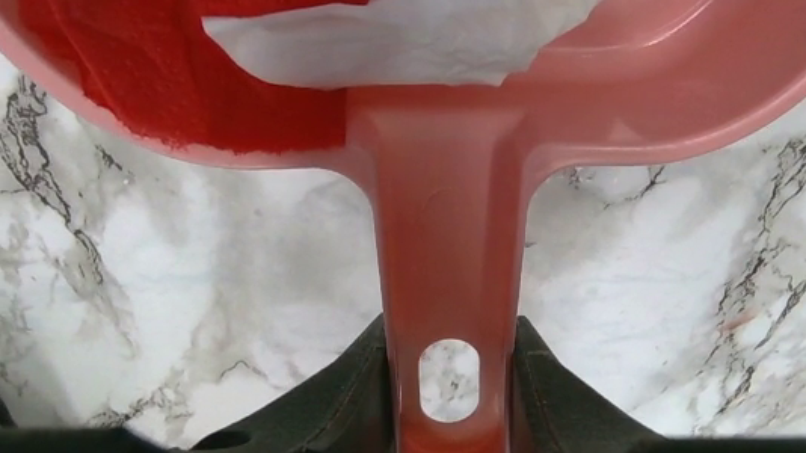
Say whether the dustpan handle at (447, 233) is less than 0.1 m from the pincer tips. yes
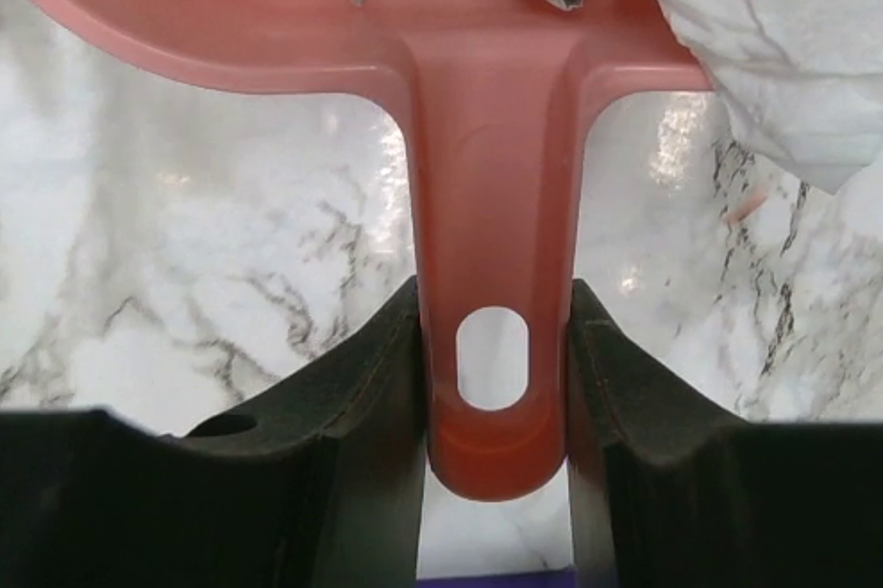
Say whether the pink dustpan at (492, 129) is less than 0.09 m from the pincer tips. yes
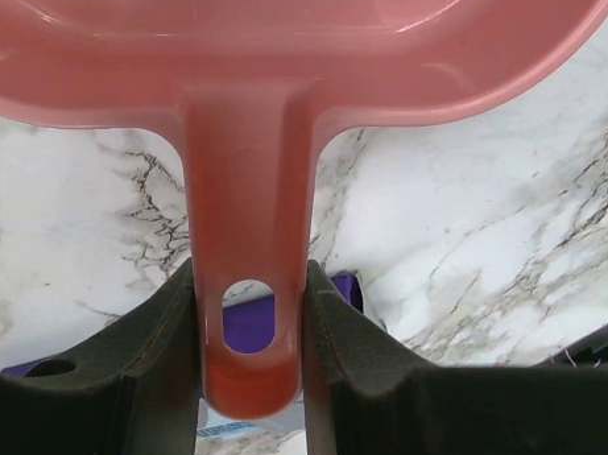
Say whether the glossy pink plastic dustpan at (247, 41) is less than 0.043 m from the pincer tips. no
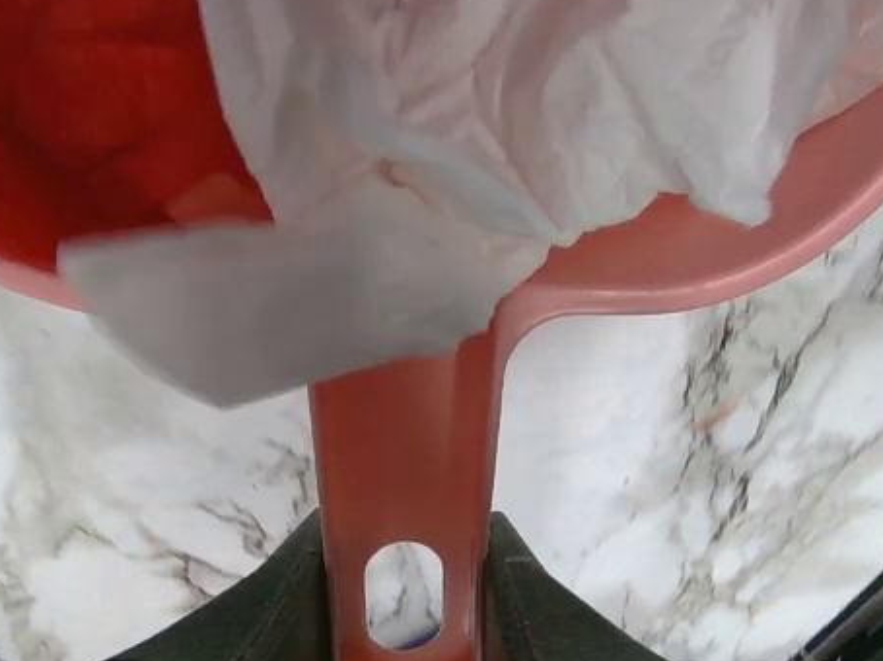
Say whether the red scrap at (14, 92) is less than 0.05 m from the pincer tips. no
